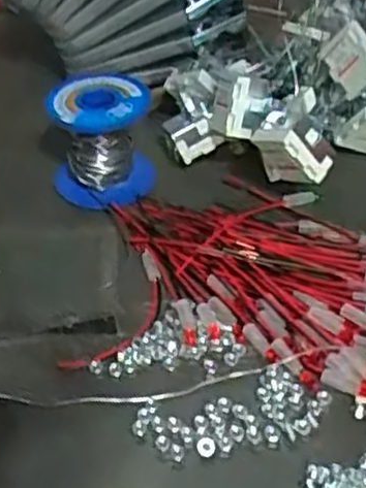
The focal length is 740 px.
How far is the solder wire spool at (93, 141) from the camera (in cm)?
45.9
